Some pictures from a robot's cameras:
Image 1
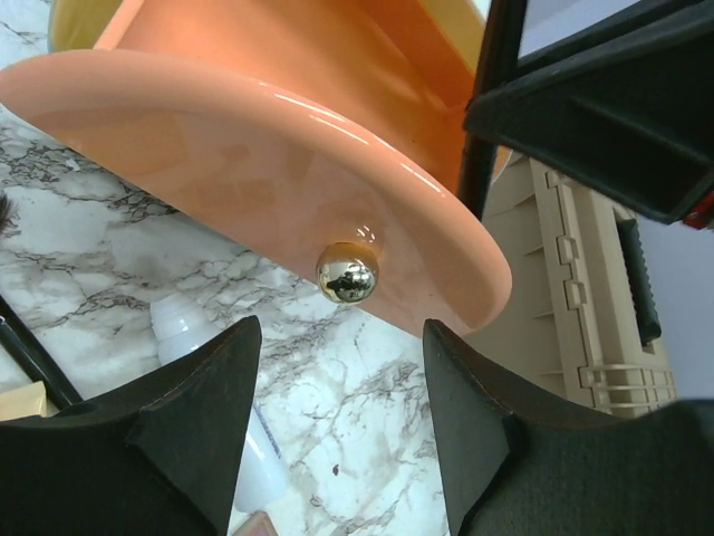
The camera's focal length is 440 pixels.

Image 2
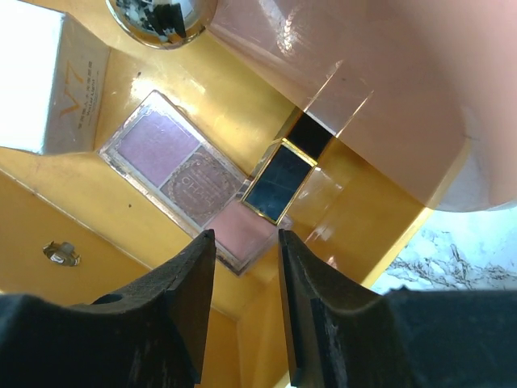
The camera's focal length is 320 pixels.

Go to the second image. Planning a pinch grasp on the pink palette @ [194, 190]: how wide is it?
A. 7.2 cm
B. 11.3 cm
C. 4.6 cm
C. 4.6 cm
